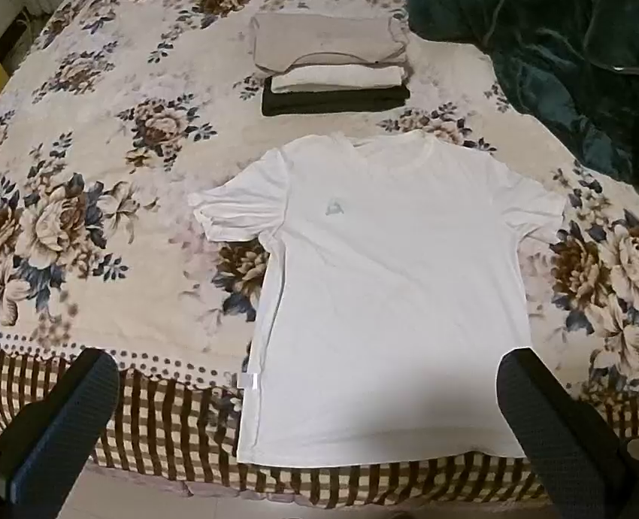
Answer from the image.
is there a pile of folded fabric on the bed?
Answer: yes, near the top
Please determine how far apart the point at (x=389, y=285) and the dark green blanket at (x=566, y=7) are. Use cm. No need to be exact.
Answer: ~83 cm
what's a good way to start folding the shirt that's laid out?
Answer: smooth it flat, then fold the sleeves inward
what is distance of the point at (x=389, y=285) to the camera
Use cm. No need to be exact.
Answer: ~79 cm
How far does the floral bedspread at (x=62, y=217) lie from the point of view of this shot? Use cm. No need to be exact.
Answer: ~86 cm
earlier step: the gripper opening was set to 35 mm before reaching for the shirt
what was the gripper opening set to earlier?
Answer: it was set to 35 mm.
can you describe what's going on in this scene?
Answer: a white t-shirt is spread out flat on a bed with a floral cover, with two dark gripper jaws at the bottom corners of the view. a small stack of folded clothes sits just beyond it, and some dark green fabric is bunched up in the top right.
